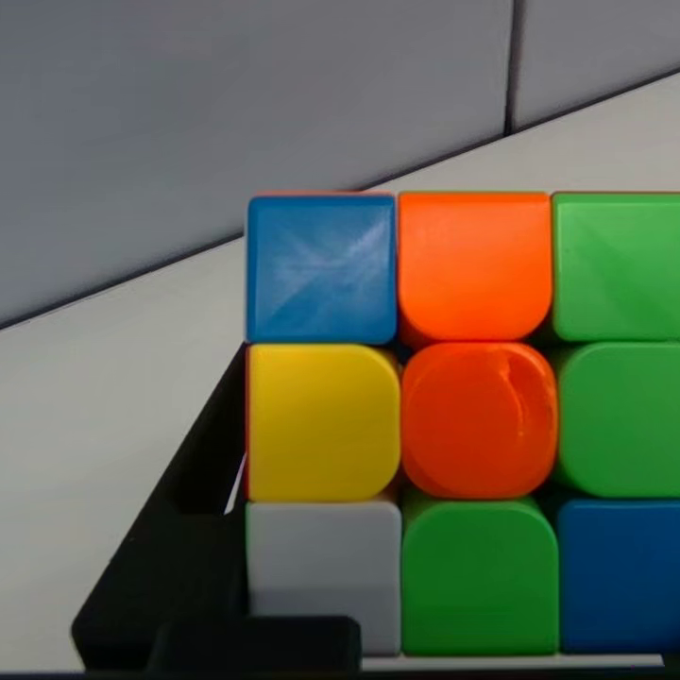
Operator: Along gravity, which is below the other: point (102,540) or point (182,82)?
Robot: The one that's lower is point (102,540).
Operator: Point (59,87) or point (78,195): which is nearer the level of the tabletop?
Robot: Of point (59,87) and point (78,195), point (78,195) is lower.
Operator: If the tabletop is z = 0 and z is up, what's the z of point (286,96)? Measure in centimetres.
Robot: Relative to the tabletop, the height of point (286,96) is 6.1cm.
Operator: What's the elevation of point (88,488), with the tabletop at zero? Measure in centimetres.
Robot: Point (88,488) is 0.0cm above the tabletop.
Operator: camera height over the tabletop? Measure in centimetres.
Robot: The camera is 21.3cm above the tabletop.
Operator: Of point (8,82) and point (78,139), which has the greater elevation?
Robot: The one that's higher is point (8,82).
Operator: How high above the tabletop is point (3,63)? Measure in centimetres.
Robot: Measured up from the tabletop, point (3,63) is at 10.6cm.
